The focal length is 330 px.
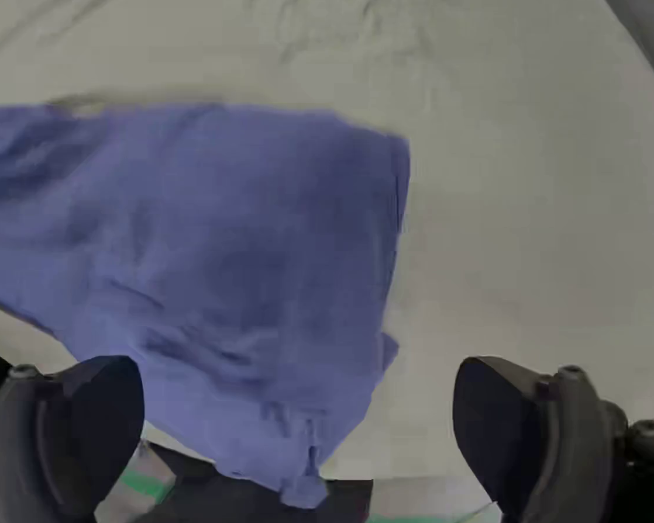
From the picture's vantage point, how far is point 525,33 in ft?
0.96

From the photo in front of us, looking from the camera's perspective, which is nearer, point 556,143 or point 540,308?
point 540,308

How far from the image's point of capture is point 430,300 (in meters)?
0.20

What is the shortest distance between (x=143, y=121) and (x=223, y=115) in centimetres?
6.2

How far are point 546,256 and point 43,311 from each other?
0.37 meters

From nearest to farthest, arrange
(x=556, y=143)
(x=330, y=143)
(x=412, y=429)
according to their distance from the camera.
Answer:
(x=412, y=429) → (x=330, y=143) → (x=556, y=143)

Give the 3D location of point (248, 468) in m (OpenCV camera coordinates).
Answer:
(-0.043, 0.126, 0.172)

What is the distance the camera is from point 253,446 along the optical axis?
0.17m

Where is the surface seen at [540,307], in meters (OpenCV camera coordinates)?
(0.149, 0.037, 0.204)

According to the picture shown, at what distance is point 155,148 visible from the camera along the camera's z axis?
0.20 metres

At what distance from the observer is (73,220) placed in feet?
0.60

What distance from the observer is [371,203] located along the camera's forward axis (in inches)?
8.22

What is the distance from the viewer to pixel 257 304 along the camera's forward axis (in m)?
0.19

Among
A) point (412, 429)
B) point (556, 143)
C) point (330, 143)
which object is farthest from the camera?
point (556, 143)

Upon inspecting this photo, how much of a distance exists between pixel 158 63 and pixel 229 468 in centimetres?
31.0

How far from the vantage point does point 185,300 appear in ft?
0.60

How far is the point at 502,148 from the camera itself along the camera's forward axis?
0.774 feet

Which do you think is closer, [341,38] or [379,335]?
[379,335]

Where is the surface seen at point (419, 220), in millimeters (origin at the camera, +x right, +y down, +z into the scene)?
(61, -26, 211)

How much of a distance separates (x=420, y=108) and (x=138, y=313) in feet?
0.81

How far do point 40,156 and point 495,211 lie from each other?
0.35m

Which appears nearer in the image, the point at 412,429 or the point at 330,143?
the point at 412,429

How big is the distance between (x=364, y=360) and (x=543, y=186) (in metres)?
0.20
